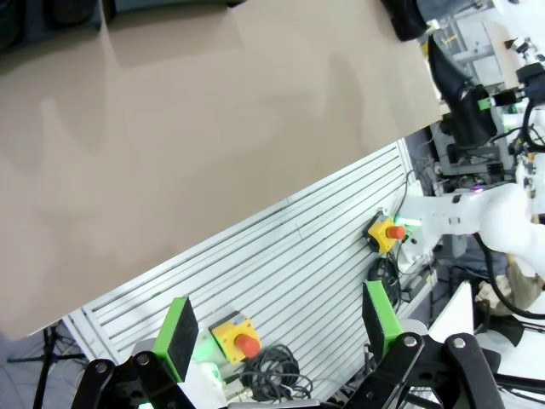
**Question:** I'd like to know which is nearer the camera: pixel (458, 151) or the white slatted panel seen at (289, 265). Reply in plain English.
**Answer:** Of pixel (458, 151) and the white slatted panel seen at (289, 265), the shallower in depth is the white slatted panel seen at (289, 265).

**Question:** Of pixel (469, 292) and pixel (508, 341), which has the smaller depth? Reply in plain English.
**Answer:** In the comparison between pixel (469, 292) and pixel (508, 341), the closer to the camera is pixel (469, 292).

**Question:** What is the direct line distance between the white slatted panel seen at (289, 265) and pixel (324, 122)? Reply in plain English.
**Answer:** From the white slatted panel seen at (289, 265) to pixel (324, 122) it is 33 cm.

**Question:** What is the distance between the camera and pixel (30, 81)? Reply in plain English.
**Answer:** Pixel (30, 81) sits 30 cm from the camera.

